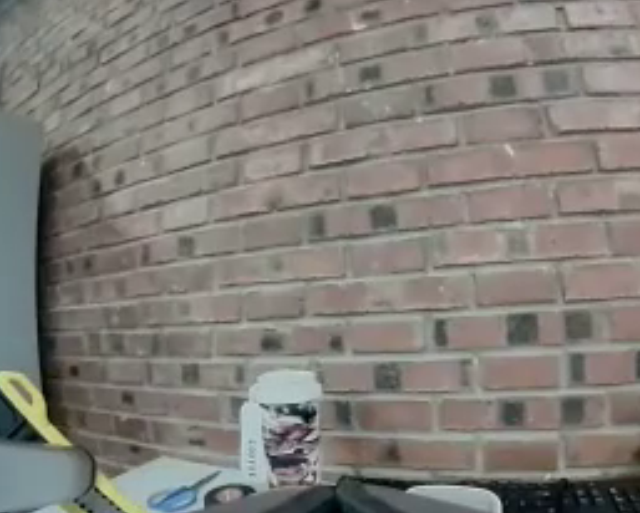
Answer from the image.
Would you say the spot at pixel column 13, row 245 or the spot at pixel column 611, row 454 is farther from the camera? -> spot at pixel column 13, row 245
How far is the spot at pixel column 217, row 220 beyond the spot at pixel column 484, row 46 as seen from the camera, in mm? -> 134
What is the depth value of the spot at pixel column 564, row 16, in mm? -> 475
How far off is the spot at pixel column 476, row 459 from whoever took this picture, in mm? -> 453
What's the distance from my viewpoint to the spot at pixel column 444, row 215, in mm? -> 511
